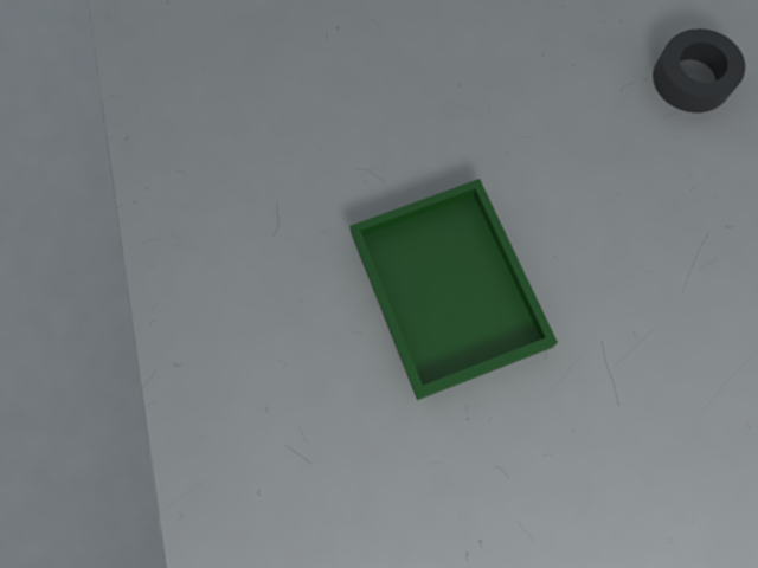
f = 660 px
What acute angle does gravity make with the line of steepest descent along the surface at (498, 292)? 90°
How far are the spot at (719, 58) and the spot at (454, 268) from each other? 9.4 inches
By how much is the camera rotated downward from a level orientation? 72°
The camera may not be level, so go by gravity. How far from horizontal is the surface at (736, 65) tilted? 0°
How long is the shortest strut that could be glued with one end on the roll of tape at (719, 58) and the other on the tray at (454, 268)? 5.8 inches
